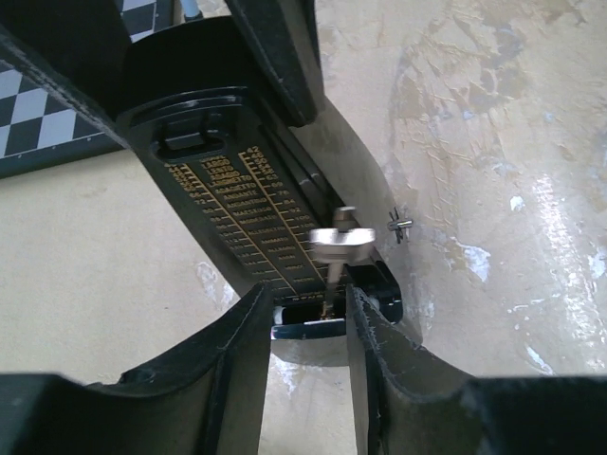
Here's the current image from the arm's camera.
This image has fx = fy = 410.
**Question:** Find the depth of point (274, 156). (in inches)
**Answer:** About 4 in

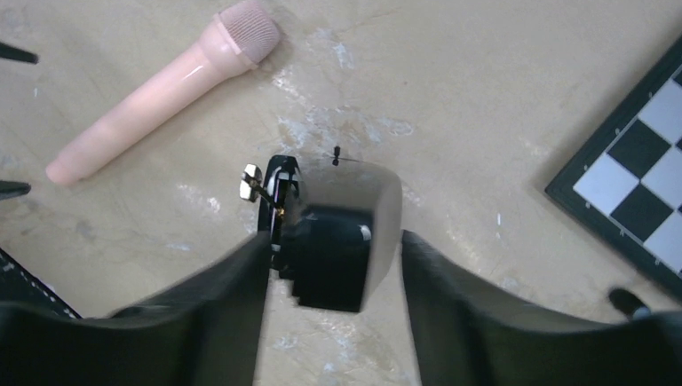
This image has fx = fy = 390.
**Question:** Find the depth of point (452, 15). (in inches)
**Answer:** About 12 in

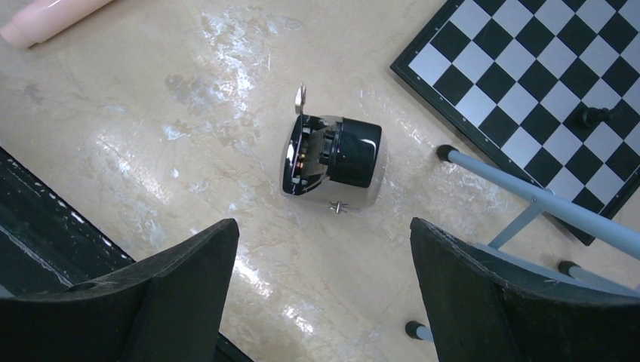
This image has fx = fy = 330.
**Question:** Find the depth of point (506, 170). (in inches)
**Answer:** About 15 in

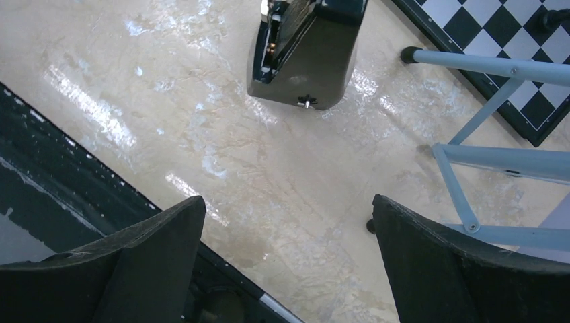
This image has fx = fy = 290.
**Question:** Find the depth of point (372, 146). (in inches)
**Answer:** About 14 in

